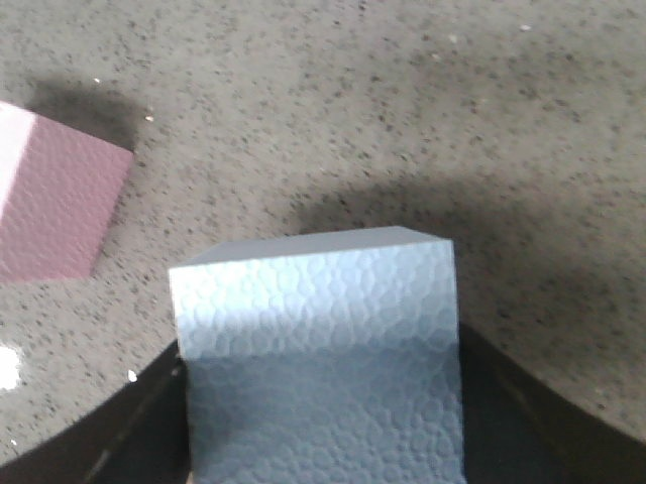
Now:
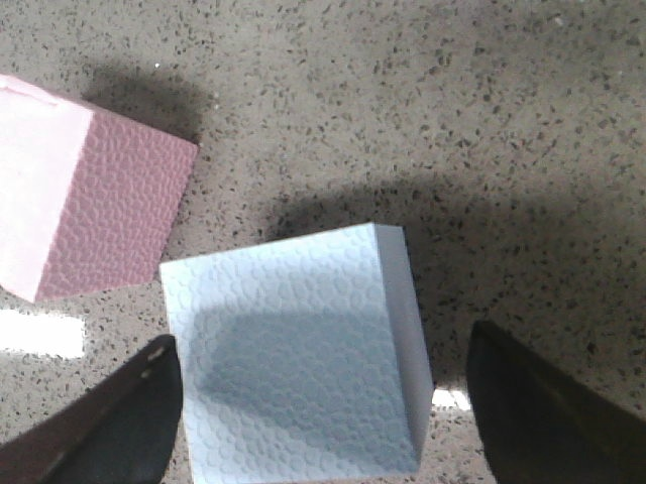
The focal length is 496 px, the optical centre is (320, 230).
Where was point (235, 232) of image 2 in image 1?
[167, 231]
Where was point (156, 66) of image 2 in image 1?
[97, 81]
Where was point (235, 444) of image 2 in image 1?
hidden
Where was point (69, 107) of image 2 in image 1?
[13, 111]
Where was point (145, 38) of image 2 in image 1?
[87, 56]
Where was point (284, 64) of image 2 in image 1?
[212, 83]
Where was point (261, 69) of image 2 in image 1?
[192, 87]
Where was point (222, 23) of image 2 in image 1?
[157, 46]
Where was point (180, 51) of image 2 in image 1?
[118, 69]
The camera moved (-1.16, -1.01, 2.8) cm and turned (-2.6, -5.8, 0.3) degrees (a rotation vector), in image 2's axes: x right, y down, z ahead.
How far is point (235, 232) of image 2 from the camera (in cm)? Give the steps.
Match in image 1: (167, 231)
Lens distortion: small
Corrected for the turn = (167, 231) rotated by (2.6, 5.8, -0.3) degrees = (220, 209)
Parallax in y = 209 - 232 = -23 px
Pixels from centre = 209 - 230 = -21 px
Depth = (focal length * move down - pixels from centre * move ahead) / parallax = (496 * (-1.01) - (-21) * 2.8) / (-23) = (-500.96 - (-58.8)) / (-23) = -442.16 / (-23) = 19.2 cm
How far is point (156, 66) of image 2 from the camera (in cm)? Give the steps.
Match in image 1: (97, 81)
Lens distortion: small
Corrected for the turn = (97, 81) rotated by (2.6, 5.8, -0.3) degrees = (151, 64)
Parallax in x = 151 - 156 = -5 px, too small to triangulate
Depth ~ 20.6 cm
